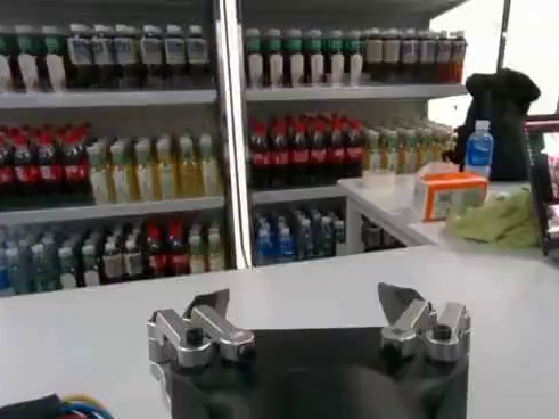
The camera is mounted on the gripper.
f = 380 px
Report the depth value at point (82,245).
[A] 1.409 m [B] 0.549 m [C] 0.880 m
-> [A] 1.409 m
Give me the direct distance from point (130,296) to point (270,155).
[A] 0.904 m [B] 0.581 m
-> [A] 0.904 m
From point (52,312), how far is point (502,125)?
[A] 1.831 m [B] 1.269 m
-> [B] 1.269 m
